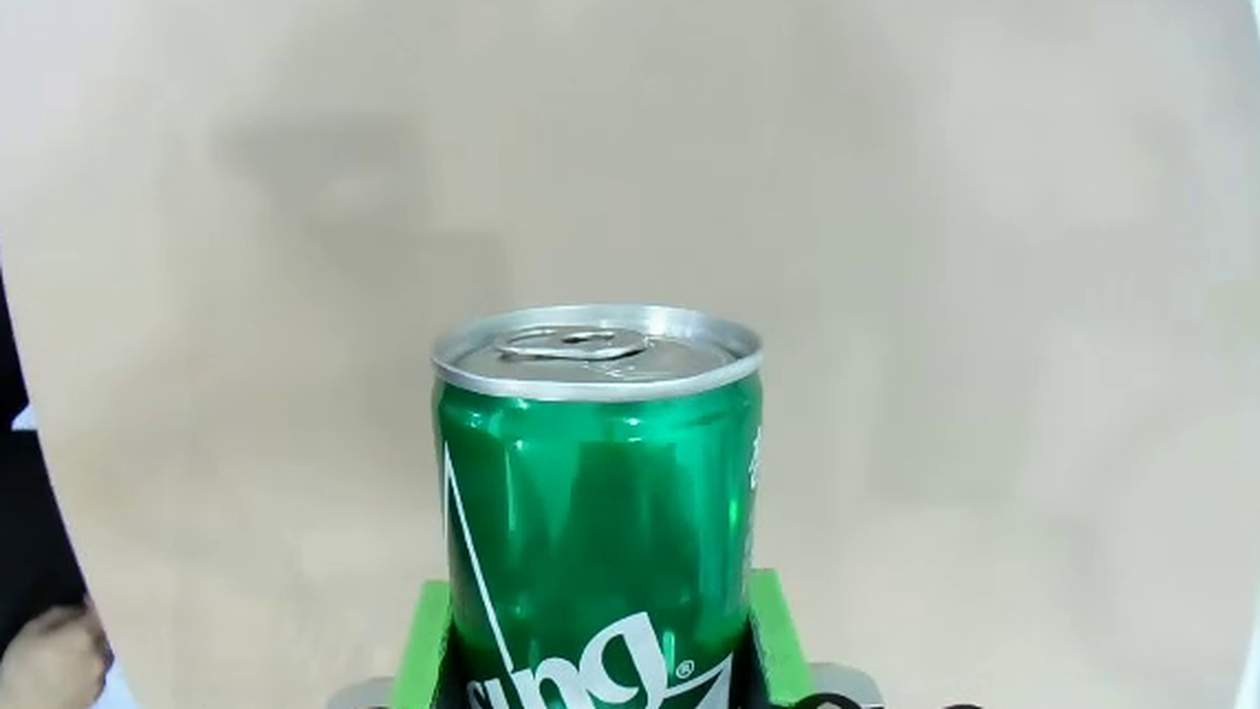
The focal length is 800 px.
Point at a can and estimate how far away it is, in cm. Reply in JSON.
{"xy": [598, 428], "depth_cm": 10.5}
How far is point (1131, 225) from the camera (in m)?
0.258
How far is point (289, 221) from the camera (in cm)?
29.7
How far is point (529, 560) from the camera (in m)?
0.111
